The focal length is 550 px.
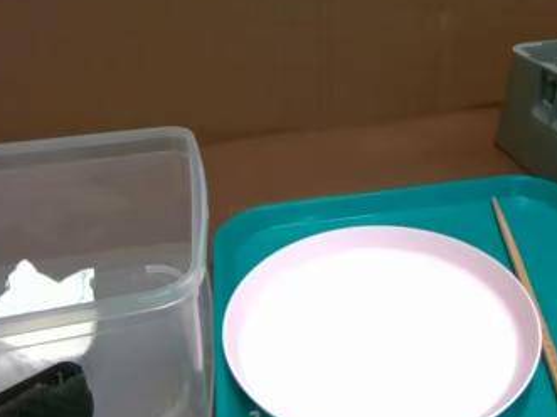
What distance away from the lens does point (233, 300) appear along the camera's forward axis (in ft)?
1.125

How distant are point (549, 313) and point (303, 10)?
38.7 centimetres

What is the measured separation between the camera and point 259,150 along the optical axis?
593 mm

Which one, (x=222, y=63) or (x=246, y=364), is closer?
(x=246, y=364)

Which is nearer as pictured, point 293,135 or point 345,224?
point 345,224

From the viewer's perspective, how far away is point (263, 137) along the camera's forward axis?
2.048 ft

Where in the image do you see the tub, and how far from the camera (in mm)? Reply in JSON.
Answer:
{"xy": [17, 232], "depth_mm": 395}

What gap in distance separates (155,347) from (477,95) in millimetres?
537

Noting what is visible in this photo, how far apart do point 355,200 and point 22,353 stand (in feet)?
0.933

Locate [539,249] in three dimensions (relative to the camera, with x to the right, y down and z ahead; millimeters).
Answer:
(198, 32, 394)

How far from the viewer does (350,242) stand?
39.8 cm

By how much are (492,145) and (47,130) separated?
465mm

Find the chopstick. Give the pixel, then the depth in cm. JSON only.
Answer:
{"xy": [551, 353], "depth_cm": 30.5}

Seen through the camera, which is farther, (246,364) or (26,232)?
(26,232)

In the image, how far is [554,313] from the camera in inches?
13.17

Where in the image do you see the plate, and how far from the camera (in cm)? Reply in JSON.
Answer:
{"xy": [379, 337], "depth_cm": 32.9}

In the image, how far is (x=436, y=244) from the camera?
0.381 metres

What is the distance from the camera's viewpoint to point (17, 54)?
55.0 cm

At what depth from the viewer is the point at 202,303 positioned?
25.4cm

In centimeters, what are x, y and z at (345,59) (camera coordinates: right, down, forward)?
(7.5, -16.4, 59.7)
